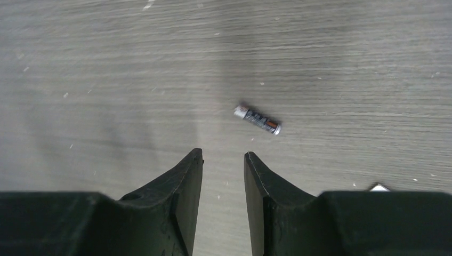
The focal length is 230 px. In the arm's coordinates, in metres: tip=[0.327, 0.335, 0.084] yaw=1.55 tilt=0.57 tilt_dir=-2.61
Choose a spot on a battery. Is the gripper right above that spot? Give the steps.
Battery: at (257, 120)
Going straight down, the gripper lands at: (246, 122)
Offset right in the image ≈ 0.010 m
Offset up in the image ≈ 0.002 m
Image right, in the arm's axes = (cos(yaw), sin(yaw)) = (cos(1.55), sin(1.55)) = (0.021, 1.000)
Image up, in the arm's axes = (-sin(yaw), cos(yaw)) = (-1.000, 0.021)
Move = offset right × image right + offset up × image up = 0.010 × (0.021, 1.000) + 0.002 × (-1.000, 0.021) = (-0.002, 0.010) m
New position = tip + move = (0.327, 0.335) + (-0.002, 0.010) = (0.325, 0.345) m
Distance to move = √((-0.002)² + 0.010²) = 0.010 m
Lined up (within 0.02 m)? 0.010 < 0.02, so yes
